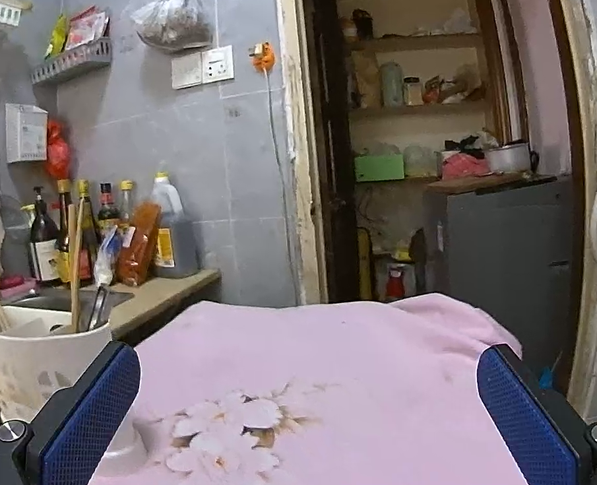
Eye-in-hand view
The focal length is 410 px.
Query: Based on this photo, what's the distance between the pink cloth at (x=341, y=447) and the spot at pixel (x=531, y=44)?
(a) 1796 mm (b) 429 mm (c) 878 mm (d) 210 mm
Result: a
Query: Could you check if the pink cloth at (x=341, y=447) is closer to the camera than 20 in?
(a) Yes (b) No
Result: a
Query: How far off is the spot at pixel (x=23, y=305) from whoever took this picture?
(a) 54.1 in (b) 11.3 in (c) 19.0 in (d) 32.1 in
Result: d
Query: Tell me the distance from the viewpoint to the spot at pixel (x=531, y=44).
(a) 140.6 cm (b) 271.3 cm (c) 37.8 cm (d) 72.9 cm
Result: a
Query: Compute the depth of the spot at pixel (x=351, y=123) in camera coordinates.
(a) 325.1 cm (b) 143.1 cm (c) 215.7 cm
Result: c
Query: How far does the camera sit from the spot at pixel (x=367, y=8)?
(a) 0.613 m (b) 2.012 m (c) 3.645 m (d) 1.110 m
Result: b
